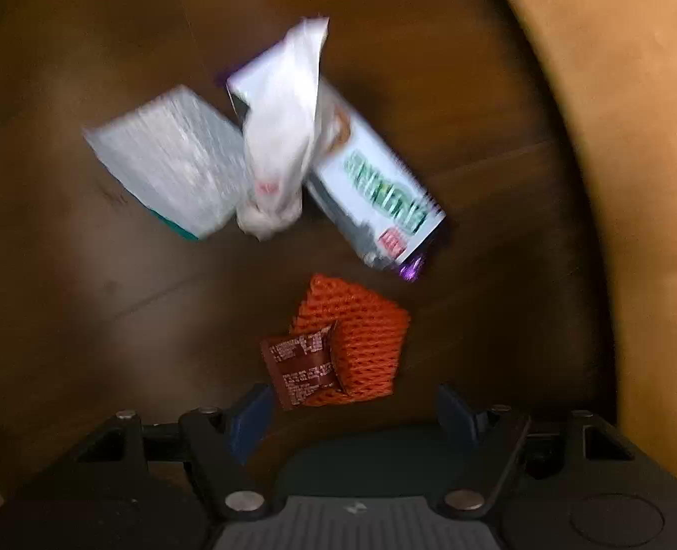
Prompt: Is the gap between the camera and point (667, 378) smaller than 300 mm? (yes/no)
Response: yes

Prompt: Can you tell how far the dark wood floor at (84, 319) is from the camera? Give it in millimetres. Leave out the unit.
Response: 225

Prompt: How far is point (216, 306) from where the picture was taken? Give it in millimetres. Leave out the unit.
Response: 246

